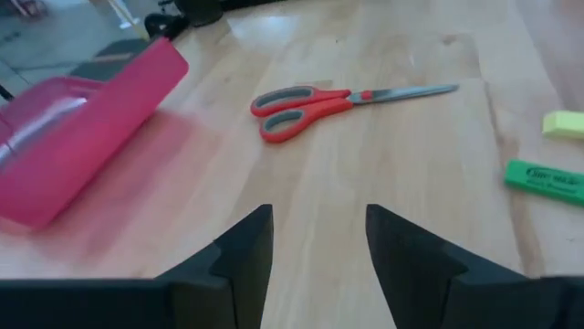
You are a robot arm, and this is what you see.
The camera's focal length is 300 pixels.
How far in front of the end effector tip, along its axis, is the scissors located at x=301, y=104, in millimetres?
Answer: 199
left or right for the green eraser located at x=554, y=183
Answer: right
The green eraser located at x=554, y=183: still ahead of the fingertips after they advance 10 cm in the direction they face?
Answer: No.
